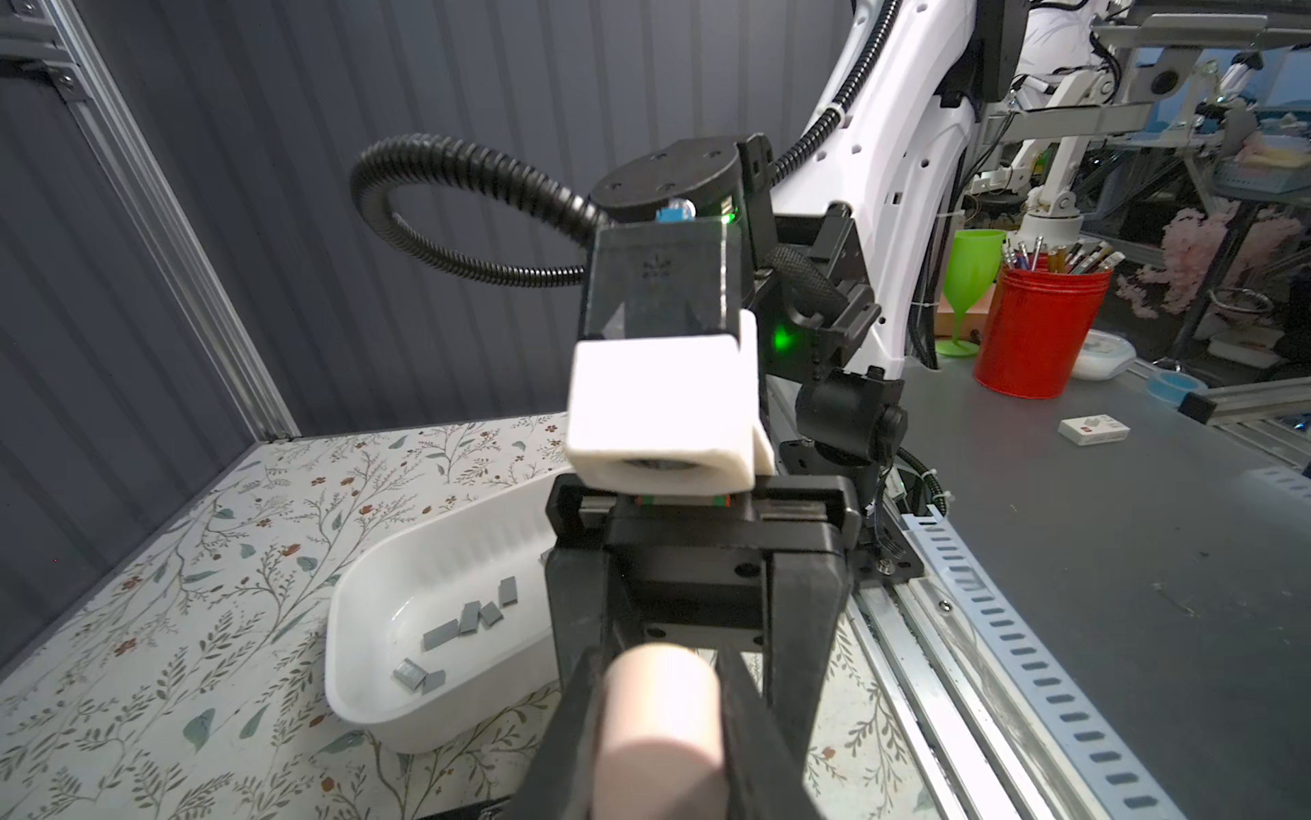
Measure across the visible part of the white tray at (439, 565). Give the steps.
Actual size ≈ 16.5 cm
Edge pixels: (415, 525), (492, 713)
Size in pixels = sqrt((492 - 415)^2 + (713 - 525)^2) = 203 px
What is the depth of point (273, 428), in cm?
72.2
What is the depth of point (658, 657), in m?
0.079
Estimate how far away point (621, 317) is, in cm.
8.2
